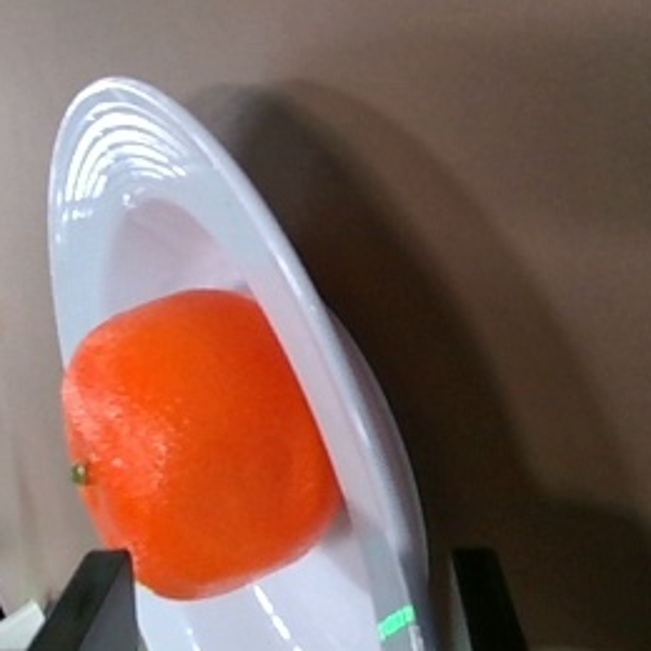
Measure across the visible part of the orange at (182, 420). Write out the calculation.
Physical size ~ 6.8 cm
Endpoints: (136, 309), (250, 582)
Size in pixels = sqrt((250 - 136)**2 + (582 - 309)**2) = 296 px
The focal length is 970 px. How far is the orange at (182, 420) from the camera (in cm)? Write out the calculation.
Distance = focal length * physical size / size in pixels = 970 * 6.8 / 296 = 22.3 cm
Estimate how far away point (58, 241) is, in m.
0.30
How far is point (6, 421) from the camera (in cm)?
75.5
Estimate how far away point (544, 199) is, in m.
0.16
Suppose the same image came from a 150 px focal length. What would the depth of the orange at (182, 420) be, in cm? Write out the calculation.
Distance = focal length * physical size / size in pixels = 150 * 6.8 / 296 = 3.4 cm
